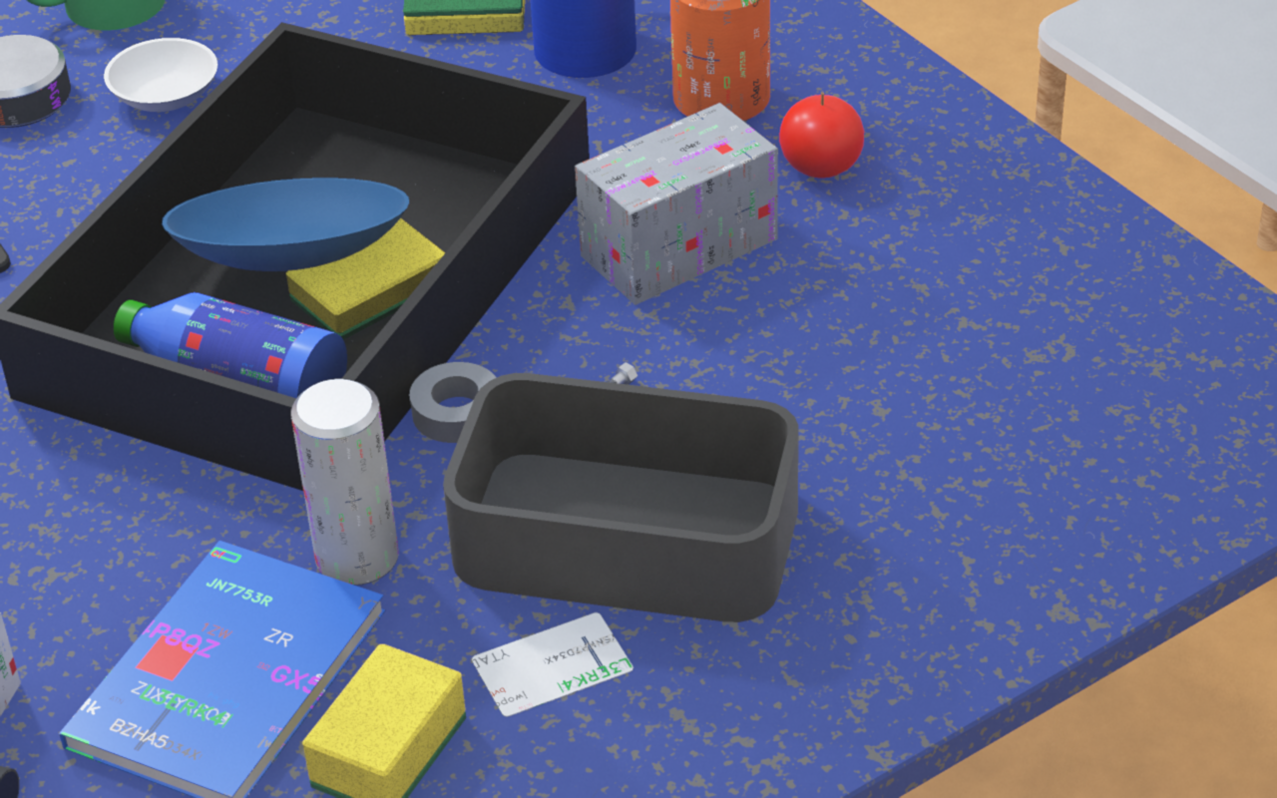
Looking through the camera, the bottle near (234,342) is about 1.73 meters away.
Looking through the camera, the box near (677,202) is about 1.81 meters away.
The distance from the camera to the sponge near (385,727) comes out to 1.51 meters.
From where the picture was taken, the book near (223,674) is about 1.58 meters away.
Of the two, the spot at pixel (453,269) and the spot at pixel (396,768), the one nearest the camera is the spot at pixel (396,768).
The straight-line distance between the book near (223,674) and the bottle near (234,342) is 0.26 meters.
